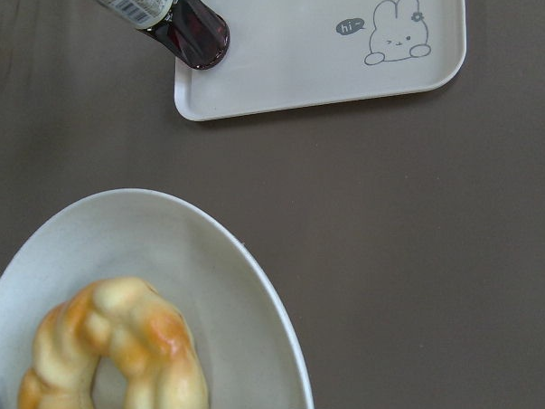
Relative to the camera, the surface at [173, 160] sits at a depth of 49.1 centimetres.
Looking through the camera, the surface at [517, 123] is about 34.4 centimetres away.
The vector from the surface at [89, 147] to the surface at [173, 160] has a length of 14.1 centimetres.
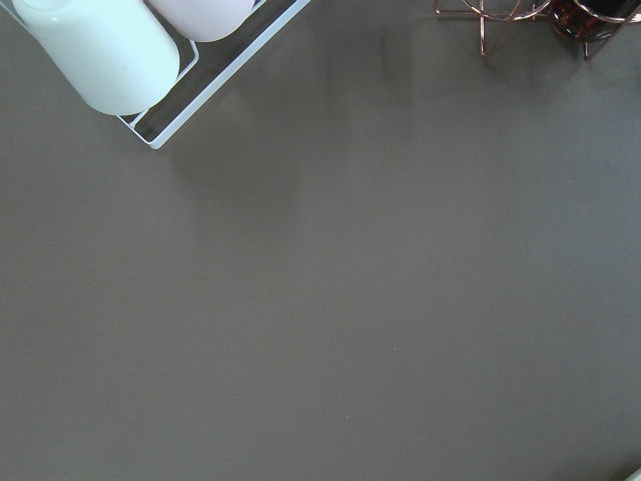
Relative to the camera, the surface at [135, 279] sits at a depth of 38.3 centimetres.
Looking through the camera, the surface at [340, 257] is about 38.3 centimetres away.
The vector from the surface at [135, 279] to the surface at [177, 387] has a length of 9.4 centimetres.
